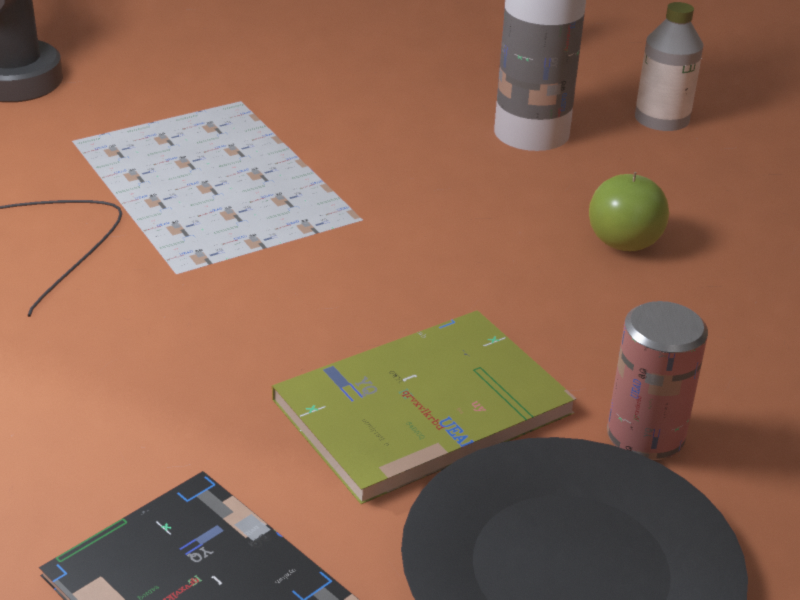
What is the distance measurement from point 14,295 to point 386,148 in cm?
46.3

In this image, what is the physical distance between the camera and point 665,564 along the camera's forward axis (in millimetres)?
1012

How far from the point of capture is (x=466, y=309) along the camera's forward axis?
127.4 cm

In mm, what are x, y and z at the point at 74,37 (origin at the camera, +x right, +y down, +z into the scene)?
(-421, -339, 1724)

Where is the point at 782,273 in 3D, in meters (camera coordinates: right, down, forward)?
(0.385, -0.027, 1.341)

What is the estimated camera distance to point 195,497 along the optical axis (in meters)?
1.045

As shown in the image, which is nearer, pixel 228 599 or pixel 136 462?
pixel 228 599

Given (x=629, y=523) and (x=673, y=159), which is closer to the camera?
(x=629, y=523)

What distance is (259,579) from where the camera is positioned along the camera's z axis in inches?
38.55

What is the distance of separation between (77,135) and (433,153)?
406 millimetres

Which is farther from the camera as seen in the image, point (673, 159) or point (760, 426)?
point (673, 159)

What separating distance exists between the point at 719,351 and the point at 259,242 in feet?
1.532

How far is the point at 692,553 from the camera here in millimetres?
1014

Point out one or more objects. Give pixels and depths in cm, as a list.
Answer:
- bottle [670, 71]: 153.0 cm

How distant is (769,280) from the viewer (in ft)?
4.366

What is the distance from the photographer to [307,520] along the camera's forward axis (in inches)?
41.03

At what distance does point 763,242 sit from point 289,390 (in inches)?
21.64

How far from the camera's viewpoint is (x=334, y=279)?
1307 millimetres
